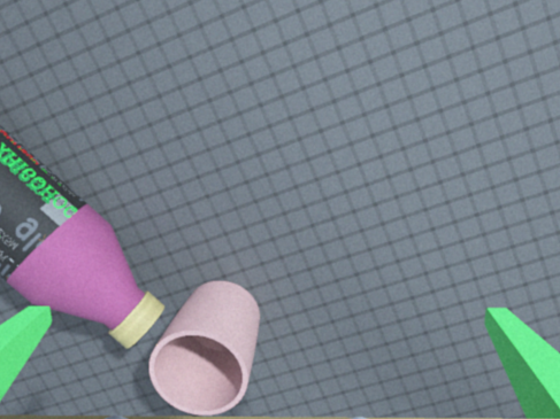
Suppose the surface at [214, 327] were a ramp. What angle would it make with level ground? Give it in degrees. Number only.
89
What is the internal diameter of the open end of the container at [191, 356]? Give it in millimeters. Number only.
47
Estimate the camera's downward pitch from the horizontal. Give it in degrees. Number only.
67
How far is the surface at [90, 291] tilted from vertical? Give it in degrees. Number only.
56
